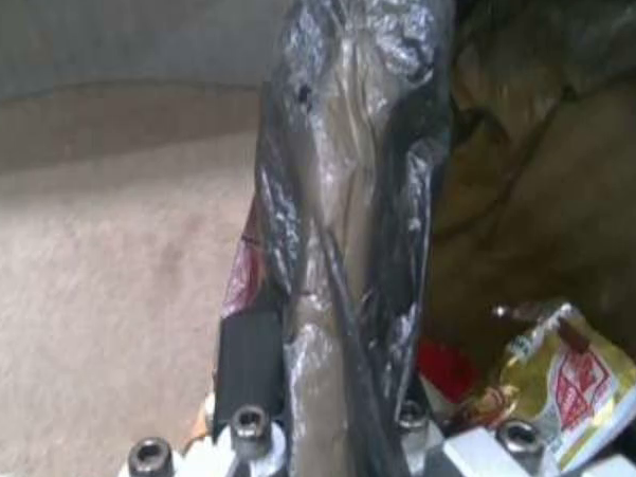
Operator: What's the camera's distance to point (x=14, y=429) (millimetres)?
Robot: 483 millimetres.
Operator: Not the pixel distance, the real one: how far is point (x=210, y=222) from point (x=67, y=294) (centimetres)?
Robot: 17.6 centimetres.
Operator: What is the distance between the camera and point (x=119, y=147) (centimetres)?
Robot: 65.4 centimetres.
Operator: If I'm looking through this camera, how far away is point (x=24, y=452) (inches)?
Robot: 18.6 inches.
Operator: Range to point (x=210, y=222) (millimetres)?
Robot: 596 millimetres.
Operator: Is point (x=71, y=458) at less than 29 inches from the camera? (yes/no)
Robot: Yes.
